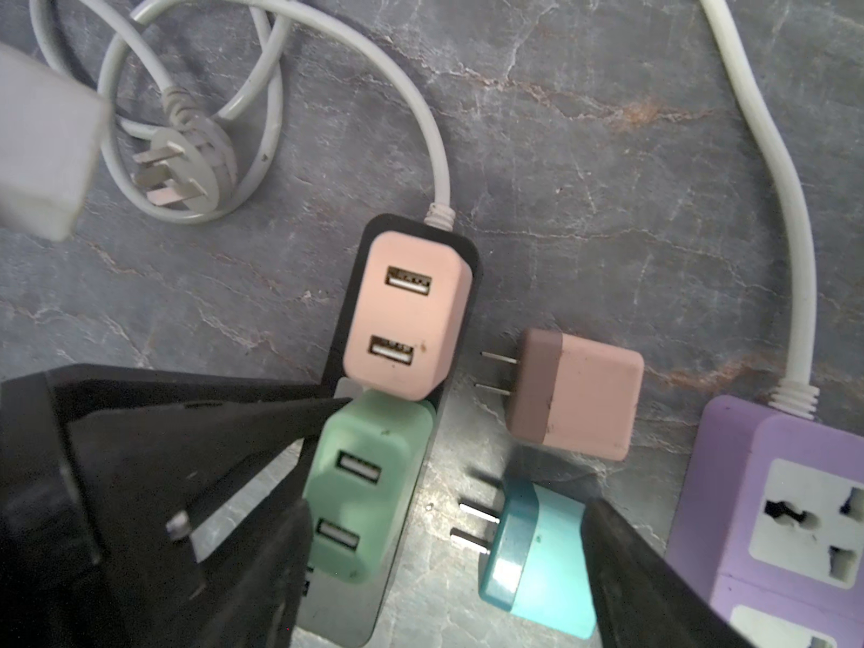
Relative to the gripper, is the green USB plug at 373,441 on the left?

yes

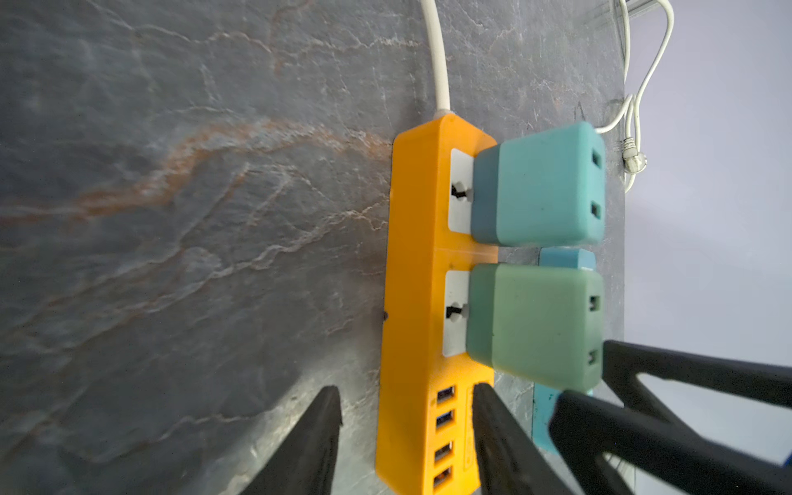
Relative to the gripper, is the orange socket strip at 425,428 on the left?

no

